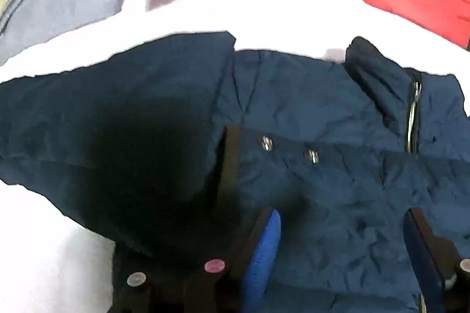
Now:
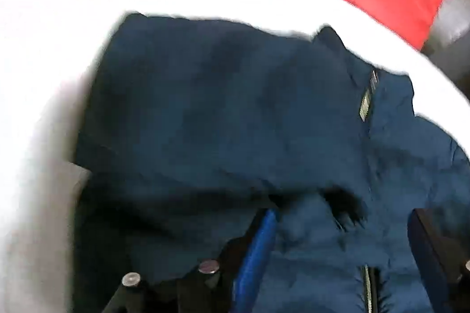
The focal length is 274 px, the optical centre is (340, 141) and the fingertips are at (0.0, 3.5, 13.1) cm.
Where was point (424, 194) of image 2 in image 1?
out of view
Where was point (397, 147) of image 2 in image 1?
[451, 157]
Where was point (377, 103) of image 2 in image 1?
[424, 112]
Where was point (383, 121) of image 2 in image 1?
[433, 130]
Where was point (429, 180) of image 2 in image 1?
out of view
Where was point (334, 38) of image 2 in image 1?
[368, 48]
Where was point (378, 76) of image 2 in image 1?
[421, 82]
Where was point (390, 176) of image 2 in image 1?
[443, 191]
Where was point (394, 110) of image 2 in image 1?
[444, 116]
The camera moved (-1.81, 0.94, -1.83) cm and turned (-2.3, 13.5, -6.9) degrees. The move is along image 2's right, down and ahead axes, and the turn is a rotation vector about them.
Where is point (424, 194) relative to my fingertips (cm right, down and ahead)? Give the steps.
Same point in image 1: out of view, so can't triangulate
Depth ~ 34.2 cm
Right of the camera ~ 11.0 cm
Down from the camera ~ 6.9 cm
Offset = (right, down, depth) - fingertips = (11.0, 6.9, 34.2) - (0.0, 3.5, 13.1) = (11.0, 3.4, 21.1) cm
Would the fingertips close on that exact spot? no
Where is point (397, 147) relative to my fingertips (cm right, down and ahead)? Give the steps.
Same point in image 1: (451, 157)
Lens distortion: too large to triangulate
Depth ~ 35.3 cm
Right of the camera ~ 7.5 cm
Down from the camera ~ 0.8 cm
Offset = (right, down, depth) - fingertips = (7.5, 0.8, 35.3) - (0.0, 3.5, 13.1) = (7.5, -2.7, 22.2) cm
Would the fingertips close on that exact spot? no
